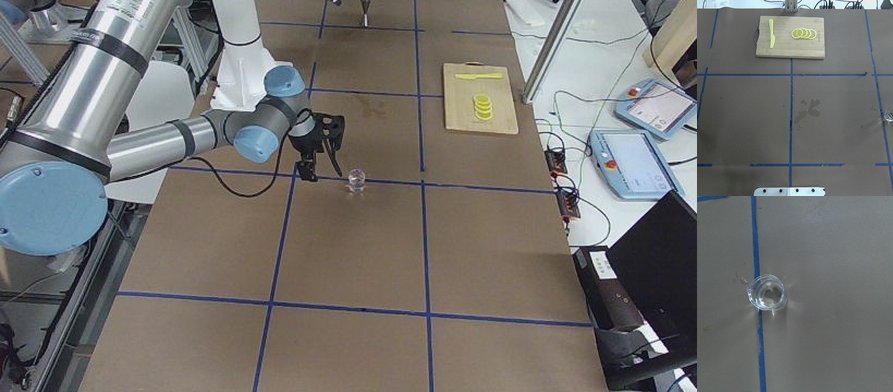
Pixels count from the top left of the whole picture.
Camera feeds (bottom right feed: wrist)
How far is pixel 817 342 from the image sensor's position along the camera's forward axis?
30.2 centimetres

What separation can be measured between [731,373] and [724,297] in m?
0.13

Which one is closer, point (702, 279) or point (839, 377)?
point (839, 377)

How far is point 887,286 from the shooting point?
30.3 cm

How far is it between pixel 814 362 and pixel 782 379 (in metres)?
0.06

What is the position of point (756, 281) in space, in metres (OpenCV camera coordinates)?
(-0.056, -0.019, 0.273)

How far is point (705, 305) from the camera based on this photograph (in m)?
0.33

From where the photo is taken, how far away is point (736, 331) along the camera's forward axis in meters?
0.32

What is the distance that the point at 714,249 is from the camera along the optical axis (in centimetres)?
34.1

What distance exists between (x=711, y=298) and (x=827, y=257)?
212mm

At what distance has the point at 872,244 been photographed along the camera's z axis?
31.4 cm

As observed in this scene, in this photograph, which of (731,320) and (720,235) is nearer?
(731,320)

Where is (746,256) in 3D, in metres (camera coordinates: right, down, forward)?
(-0.086, -0.065, 0.333)

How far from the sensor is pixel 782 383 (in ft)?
0.98

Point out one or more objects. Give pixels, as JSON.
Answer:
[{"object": "glass cup", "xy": [767, 291]}]

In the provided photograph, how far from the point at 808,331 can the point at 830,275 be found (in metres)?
0.10

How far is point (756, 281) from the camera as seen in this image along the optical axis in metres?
0.27

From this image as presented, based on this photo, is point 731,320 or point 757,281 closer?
point 757,281
